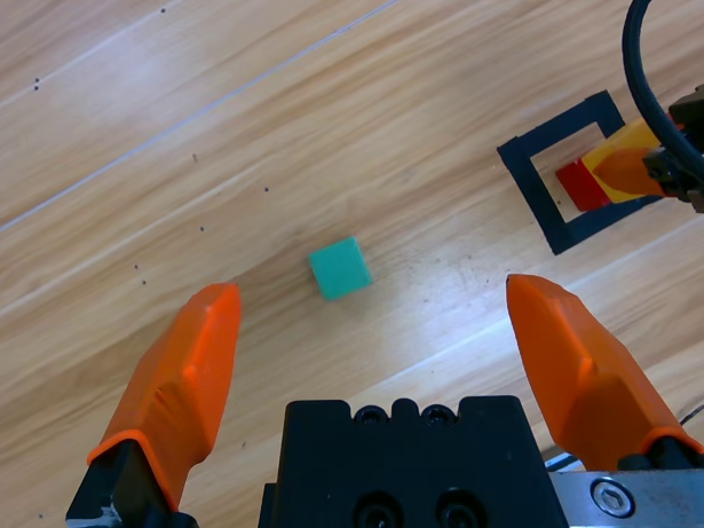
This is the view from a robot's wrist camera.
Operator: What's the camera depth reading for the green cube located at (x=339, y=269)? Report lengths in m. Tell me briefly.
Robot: 0.348 metres, roughly.
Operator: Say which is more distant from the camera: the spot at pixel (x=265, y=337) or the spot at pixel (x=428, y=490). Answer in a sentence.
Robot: The spot at pixel (x=265, y=337) is farther.
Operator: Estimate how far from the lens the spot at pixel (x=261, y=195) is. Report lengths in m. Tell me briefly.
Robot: 0.395 metres.
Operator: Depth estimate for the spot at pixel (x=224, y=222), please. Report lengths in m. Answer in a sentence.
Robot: I'd say 0.397 metres.
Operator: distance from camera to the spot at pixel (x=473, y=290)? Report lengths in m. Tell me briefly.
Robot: Estimated at 0.383 metres.
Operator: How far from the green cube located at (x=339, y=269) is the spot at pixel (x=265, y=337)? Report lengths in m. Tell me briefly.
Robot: Somewhere around 0.100 metres.
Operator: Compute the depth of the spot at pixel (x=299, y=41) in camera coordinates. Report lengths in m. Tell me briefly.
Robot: Depth: 0.393 metres.
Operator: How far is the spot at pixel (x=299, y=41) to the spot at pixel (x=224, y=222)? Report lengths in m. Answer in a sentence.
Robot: My estimate is 0.171 metres.
